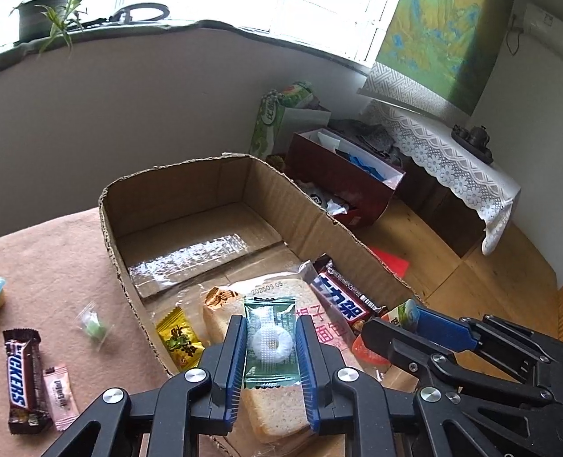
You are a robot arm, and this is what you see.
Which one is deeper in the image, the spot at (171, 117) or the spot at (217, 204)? spot at (171, 117)
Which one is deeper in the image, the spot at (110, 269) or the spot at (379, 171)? spot at (379, 171)
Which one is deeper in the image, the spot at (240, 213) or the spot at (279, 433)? spot at (240, 213)
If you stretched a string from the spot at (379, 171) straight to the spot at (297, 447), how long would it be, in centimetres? 79.1
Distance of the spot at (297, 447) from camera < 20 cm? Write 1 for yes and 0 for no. 1
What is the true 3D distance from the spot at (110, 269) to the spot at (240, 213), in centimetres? 15.1
